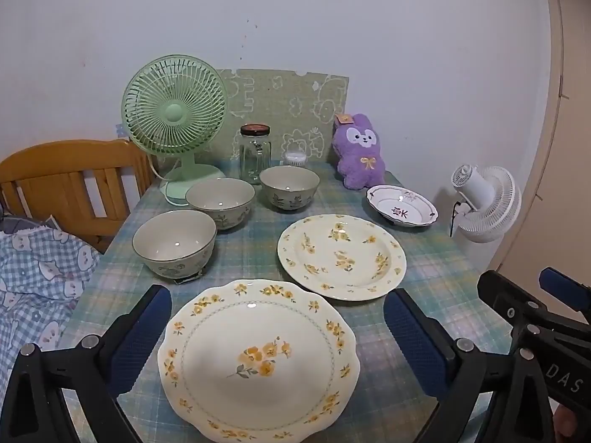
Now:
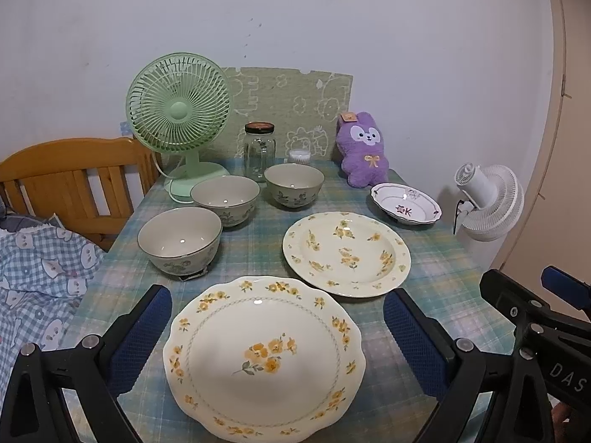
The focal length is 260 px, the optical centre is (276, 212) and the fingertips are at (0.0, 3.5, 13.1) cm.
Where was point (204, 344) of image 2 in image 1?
[198, 347]
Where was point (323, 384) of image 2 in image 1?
[317, 387]
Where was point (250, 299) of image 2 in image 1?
[244, 302]
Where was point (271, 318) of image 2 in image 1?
[265, 322]
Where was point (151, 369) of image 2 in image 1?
[146, 371]
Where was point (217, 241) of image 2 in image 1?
[211, 244]
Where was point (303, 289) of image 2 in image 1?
[297, 293]
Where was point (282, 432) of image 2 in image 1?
[276, 435]
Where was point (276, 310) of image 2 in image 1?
[270, 313]
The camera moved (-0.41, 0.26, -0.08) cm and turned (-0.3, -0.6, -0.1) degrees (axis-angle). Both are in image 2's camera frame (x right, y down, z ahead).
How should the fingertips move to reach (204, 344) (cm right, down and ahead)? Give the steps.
Match in image 1: (198, 347)
Lens distortion: too large to triangulate
Depth ≈ 26.5 cm
Right of the camera ≈ -8.4 cm
Down from the camera ≈ 15.3 cm
From the fingertips = (right, down, depth) − fingertips = (-8.4, 15.3, 26.5) − (0.0, 3.5, 13.1) = (-8.4, 11.8, 13.4) cm
Is that point where the fingertips would close? no
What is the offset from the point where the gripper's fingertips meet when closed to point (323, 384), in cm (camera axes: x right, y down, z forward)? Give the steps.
Match in image 1: (317, 387)
Lens distortion: too large to triangulate
Depth ≈ 22.9 cm
Right of the camera ≈ 5.0 cm
Down from the camera ≈ 18.2 cm
From the fingertips = (right, down, depth) − fingertips = (5.0, 18.2, 22.9) − (0.0, 3.5, 13.1) = (5.0, 14.7, 9.8) cm
Is that point where the fingertips would close? no
